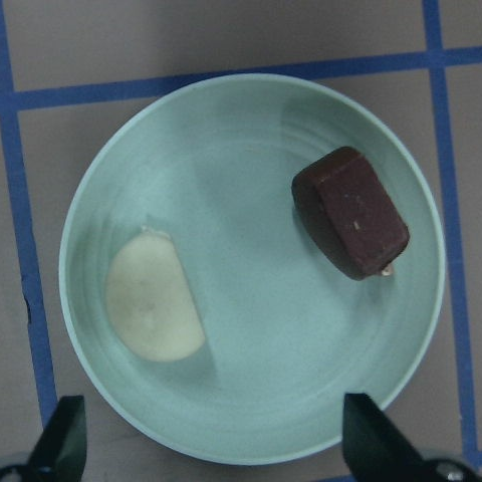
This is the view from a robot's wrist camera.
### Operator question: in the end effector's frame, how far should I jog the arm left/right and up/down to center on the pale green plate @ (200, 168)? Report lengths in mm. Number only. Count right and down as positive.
[1, -88]

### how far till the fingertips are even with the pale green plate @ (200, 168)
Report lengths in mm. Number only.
101

